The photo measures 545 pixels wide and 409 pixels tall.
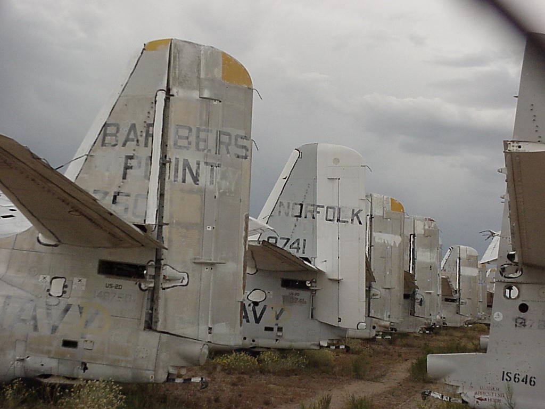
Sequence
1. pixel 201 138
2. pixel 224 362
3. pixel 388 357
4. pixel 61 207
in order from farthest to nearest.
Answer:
pixel 388 357, pixel 224 362, pixel 201 138, pixel 61 207

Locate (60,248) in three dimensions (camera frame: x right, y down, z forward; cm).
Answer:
(-272, 57, 730)

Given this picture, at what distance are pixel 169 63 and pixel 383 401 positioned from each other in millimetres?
6983

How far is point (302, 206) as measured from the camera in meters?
13.8

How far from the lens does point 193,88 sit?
7.51 meters

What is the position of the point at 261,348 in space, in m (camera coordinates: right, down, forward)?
(-0.25, 3.30, 13.08)

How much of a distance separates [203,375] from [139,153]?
5507mm

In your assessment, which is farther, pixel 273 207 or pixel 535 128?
pixel 273 207

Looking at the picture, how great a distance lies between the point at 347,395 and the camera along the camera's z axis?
10.4 m

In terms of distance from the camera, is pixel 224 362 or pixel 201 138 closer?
pixel 201 138

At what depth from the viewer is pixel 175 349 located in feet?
22.9

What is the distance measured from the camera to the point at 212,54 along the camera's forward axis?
758 centimetres

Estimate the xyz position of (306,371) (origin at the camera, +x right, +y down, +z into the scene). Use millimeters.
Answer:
(761, 3767, 12828)

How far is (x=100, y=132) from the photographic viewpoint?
761 centimetres

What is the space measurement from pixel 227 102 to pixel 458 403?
17.1 ft

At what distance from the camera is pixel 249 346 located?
13.0 metres

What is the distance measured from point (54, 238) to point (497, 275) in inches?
228

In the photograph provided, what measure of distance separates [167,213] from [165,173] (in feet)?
1.68

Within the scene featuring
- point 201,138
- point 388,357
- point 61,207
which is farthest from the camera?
point 388,357

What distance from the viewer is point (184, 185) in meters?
7.34

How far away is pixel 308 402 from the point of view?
9547 millimetres

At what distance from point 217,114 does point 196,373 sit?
590 centimetres

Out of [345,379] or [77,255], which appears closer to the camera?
[77,255]
